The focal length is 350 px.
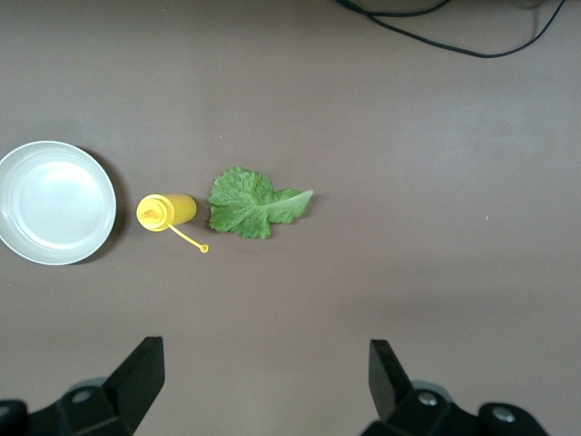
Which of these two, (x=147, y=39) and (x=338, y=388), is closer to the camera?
(x=147, y=39)

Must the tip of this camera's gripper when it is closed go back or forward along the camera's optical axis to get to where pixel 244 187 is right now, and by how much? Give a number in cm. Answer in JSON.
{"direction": "forward", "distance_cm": 40.7}

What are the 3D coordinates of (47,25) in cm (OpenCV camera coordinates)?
(-38.8, -30.7, 55.2)

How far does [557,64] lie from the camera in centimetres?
59.4

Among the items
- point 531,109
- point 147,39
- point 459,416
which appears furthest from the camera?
point 531,109

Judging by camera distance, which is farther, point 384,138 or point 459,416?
point 384,138

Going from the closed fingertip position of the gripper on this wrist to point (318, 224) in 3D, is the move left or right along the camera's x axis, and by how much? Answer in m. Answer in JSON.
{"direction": "right", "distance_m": 0.054}

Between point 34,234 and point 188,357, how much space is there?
0.327 m

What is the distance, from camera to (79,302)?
595mm

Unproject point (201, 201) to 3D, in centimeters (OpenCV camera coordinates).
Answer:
(-15.4, -3.1, 59.0)

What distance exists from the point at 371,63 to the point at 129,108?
40.5 centimetres

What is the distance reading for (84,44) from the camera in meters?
0.557

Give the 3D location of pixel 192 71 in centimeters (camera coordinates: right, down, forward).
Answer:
(-16.4, -24.1, 56.8)

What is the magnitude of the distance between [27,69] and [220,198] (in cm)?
36.8

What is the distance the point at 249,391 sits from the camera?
62.3 centimetres

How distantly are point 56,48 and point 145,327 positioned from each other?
0.478 metres

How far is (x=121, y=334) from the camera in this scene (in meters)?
0.604

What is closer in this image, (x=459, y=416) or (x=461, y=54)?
(x=459, y=416)

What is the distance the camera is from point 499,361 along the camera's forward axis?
0.637m

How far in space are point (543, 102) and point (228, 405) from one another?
76.5 cm

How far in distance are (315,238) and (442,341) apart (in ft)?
0.978

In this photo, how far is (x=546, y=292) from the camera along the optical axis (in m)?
0.630

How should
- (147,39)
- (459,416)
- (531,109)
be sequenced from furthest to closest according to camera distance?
1. (531,109)
2. (147,39)
3. (459,416)

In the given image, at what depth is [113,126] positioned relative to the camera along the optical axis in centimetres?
57.1

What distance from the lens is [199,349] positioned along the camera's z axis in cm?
61.2

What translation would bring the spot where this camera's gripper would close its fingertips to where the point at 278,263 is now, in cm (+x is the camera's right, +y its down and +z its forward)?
(-1.4, 1.6, 44.1)

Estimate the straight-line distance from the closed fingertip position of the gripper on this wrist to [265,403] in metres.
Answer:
0.538
